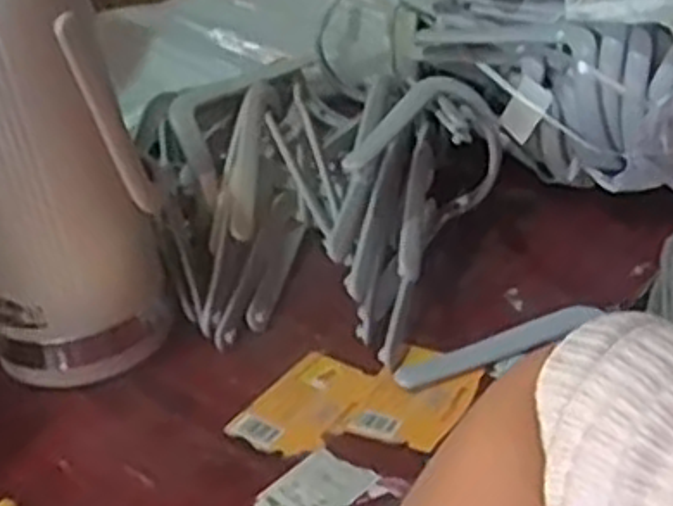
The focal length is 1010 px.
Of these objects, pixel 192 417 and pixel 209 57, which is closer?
pixel 192 417

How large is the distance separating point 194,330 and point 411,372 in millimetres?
188

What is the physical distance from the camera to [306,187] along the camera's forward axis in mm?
874

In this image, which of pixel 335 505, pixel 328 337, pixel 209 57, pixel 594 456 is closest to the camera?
pixel 594 456

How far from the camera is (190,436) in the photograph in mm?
736

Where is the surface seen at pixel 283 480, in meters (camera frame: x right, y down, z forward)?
(-0.033, 0.149, 0.681)

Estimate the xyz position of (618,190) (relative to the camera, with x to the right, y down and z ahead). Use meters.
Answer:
(0.250, -0.055, 0.874)

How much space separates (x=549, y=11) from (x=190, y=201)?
35.3cm

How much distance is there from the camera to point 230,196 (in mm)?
860

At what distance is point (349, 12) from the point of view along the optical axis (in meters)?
1.269

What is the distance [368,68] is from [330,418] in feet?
1.905

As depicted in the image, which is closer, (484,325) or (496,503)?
(496,503)

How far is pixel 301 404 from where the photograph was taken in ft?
2.446

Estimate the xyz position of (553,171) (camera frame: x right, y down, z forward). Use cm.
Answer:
(20.0, -7.5, 91.7)

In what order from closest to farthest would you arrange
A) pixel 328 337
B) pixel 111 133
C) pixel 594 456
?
pixel 594 456 < pixel 111 133 < pixel 328 337

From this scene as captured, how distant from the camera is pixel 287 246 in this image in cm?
87.7

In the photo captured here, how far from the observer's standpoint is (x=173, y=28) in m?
1.311

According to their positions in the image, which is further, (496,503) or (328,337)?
(328,337)

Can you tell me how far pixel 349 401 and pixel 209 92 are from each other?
0.328 m

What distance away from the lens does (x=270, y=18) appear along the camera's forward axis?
1387mm

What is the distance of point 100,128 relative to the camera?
0.719 metres

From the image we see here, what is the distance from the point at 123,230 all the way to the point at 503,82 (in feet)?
1.159

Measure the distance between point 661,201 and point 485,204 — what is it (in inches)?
6.52
